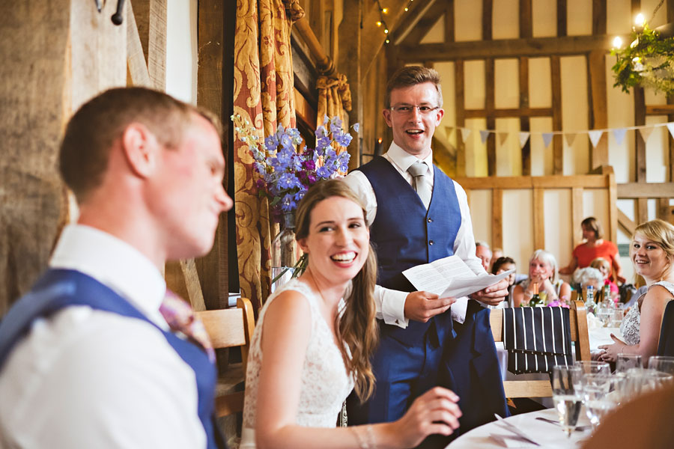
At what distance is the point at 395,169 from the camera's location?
1960 mm

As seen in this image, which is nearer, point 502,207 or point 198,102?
point 198,102

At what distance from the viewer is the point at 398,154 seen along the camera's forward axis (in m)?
1.97

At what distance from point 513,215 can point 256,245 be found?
21.9 ft

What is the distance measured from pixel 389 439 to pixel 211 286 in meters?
1.47

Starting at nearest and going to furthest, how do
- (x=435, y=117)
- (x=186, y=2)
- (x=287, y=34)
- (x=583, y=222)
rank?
1. (x=435, y=117)
2. (x=186, y=2)
3. (x=287, y=34)
4. (x=583, y=222)

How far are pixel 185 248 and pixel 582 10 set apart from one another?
936 cm

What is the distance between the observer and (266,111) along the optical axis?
2.58 meters

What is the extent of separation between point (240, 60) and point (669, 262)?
2184 mm

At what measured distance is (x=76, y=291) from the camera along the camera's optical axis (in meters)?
0.59

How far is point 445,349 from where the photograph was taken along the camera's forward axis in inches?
73.2

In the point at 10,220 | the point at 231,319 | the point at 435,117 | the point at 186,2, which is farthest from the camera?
the point at 186,2

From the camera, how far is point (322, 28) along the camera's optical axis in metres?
4.80

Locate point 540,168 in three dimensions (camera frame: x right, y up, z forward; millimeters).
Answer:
(3032, 832, 8477)

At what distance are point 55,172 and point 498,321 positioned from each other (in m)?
1.53

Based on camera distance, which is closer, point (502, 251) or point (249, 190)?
point (249, 190)

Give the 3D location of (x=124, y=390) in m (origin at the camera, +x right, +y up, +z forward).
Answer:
(-0.19, -0.15, 0.52)

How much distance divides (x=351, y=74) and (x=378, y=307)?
409 cm

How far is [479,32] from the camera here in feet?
28.8

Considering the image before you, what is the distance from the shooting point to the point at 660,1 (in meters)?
8.44

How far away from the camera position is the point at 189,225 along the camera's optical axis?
715 millimetres

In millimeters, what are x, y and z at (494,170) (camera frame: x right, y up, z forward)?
(2359, 813, 8508)
